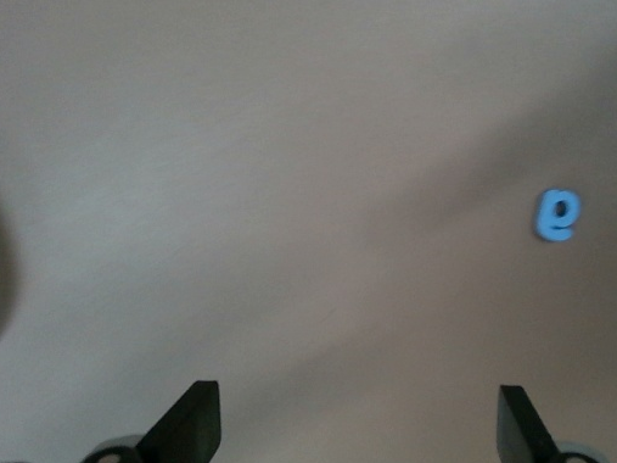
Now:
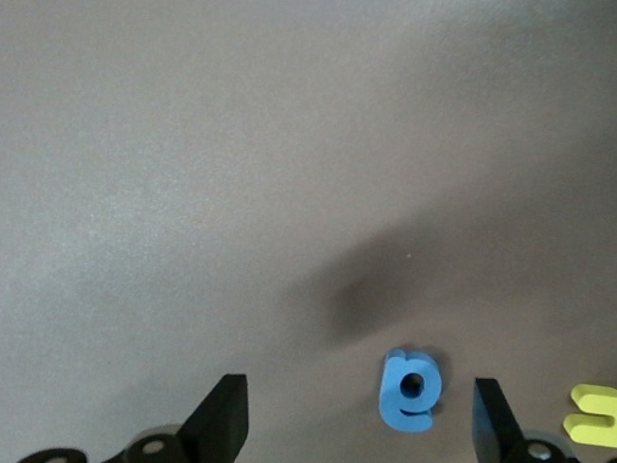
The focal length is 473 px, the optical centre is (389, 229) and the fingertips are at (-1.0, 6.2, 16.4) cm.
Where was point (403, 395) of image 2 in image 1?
[555, 216]
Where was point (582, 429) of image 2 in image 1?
out of view
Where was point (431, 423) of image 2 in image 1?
[572, 234]
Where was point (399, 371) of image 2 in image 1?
[555, 199]
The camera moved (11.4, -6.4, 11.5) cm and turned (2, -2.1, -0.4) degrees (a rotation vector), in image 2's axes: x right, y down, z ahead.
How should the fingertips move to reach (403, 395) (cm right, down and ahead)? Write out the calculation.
Same point in image 1: (555, 216)
Lens distortion: small
With the camera's turn undone = (555, 216) rotated by (-2, 2.1, 0.4) degrees = (575, 234)
Shift in x = 575 - 403 = 172 px
Pixels from centre = 575 - 389 = 186 px
Depth = (focal length · move right - pixels from centre · move ahead) / shift = (473 · 11.4 - 186 · 11.5) / 172 = (5392.2 - 2139) / 172 = 3253.2 / 172 = 18.9 cm
Right of the camera = (x - centre x) · depth / focal length = (403 - 389) · 18.9 / 473 = 0.6 cm
Down from the camera = (y - centre y) · depth / focal length = (395 - 229) · 18.9 / 473 = 6.6 cm
From the fingertips = (right, down, depth) - fingertips = (0.6, 6.6, 18.9) - (-1.0, 6.2, 16.4) = (1.6, 0.4, 2.5) cm
Is that point where the fingertips would close? no
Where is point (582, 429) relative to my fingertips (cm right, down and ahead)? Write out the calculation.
Same point in image 1: out of view, so can't triangulate
Depth by eye ≈ 19.4 cm
Right of the camera = (x - centre x) · depth / focal length = (582 - 389) · 19.4 / 473 = 7.9 cm
Down from the camera = (y - centre y) · depth / focal length = (429 - 229) · 19.4 / 473 = 8.2 cm
From the fingertips = (right, down, depth) - fingertips = (7.9, 8.2, 19.4) - (-1.0, 6.2, 16.4) = (8.9, 2.0, 3.0) cm
Is that point where the fingertips would close? no
